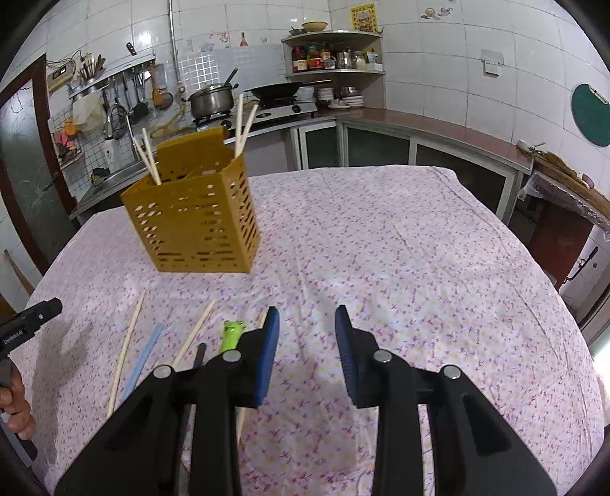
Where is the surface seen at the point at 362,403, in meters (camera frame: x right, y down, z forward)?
(0.019, 0.050, 0.064)

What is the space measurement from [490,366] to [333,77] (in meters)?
2.06

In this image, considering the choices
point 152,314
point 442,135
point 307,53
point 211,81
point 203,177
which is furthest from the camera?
point 307,53

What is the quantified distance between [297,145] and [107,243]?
43.09 inches

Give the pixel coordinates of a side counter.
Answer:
(438, 126)

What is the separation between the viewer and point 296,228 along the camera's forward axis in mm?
347

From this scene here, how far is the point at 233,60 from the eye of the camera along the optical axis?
117.8cm

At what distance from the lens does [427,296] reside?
0.750 ft

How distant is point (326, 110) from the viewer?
4.765ft

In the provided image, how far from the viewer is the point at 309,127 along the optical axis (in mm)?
1199

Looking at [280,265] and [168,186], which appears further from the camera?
[280,265]

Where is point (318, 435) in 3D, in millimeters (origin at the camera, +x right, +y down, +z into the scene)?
(10, 143, 140)

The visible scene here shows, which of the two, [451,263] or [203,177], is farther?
[451,263]

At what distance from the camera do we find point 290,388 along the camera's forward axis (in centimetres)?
17.4

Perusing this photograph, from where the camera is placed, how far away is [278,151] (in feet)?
4.07

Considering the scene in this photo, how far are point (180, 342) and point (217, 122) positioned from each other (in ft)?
3.60

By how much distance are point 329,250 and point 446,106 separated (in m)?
1.54

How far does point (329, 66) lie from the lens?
4.307 feet
